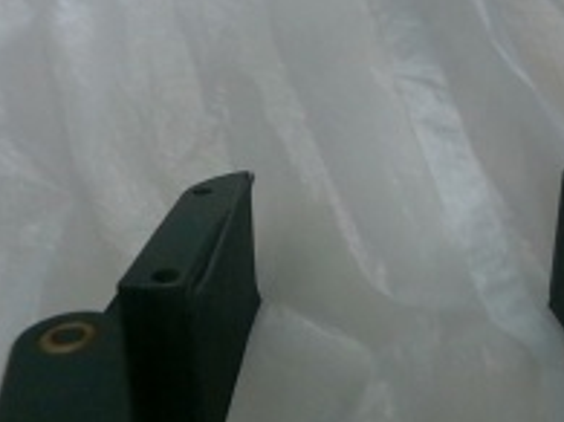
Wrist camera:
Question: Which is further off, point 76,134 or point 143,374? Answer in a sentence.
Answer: Of point 76,134 and point 143,374, the camera is farther from point 76,134.

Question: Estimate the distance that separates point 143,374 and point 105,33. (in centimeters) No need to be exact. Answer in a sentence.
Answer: The actual distance between point 143,374 and point 105,33 is close to 7cm.

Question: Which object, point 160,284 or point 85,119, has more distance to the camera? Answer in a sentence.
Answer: Of point 160,284 and point 85,119, the one with the larger depth is point 85,119.

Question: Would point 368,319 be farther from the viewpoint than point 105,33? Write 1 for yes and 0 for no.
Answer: 0

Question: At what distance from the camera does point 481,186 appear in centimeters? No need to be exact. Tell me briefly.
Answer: Point 481,186 sits 10cm from the camera.

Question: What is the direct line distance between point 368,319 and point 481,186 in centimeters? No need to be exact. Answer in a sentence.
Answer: The direct distance between point 368,319 and point 481,186 works out to 3cm.

